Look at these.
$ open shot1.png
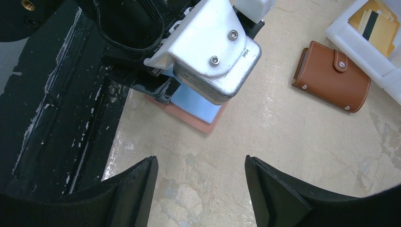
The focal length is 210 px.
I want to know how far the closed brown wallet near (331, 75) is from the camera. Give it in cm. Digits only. 30.1
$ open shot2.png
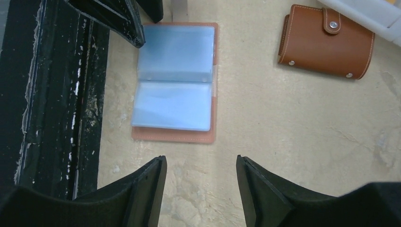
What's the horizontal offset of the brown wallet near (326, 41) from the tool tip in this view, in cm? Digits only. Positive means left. -15.5
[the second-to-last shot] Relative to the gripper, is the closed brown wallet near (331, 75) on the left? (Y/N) N.
